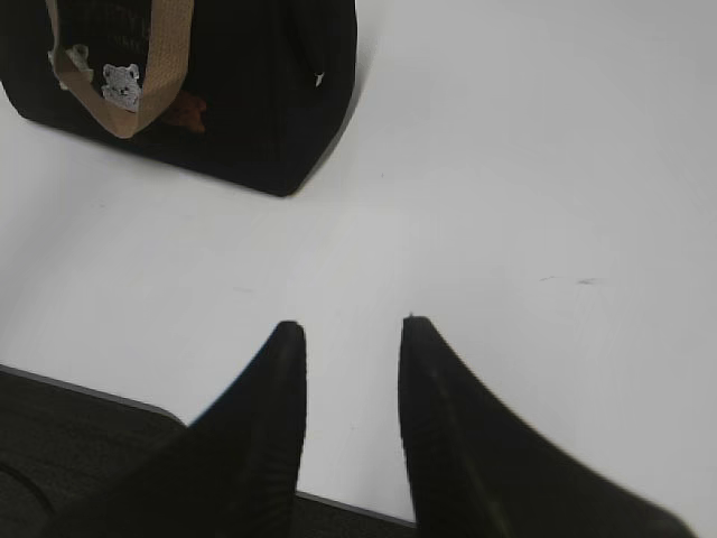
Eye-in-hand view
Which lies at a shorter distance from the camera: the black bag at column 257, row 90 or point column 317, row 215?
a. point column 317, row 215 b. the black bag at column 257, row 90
b. the black bag at column 257, row 90
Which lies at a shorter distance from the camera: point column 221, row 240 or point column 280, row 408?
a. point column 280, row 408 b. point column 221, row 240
a. point column 280, row 408
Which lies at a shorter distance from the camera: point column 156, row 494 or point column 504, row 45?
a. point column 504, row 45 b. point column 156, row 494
b. point column 156, row 494
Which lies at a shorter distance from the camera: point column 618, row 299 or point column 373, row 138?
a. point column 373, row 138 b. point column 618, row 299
b. point column 618, row 299
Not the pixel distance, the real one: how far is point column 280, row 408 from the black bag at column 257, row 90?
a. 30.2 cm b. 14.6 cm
a. 30.2 cm
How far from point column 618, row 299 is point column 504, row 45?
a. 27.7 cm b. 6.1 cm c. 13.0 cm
a. 27.7 cm
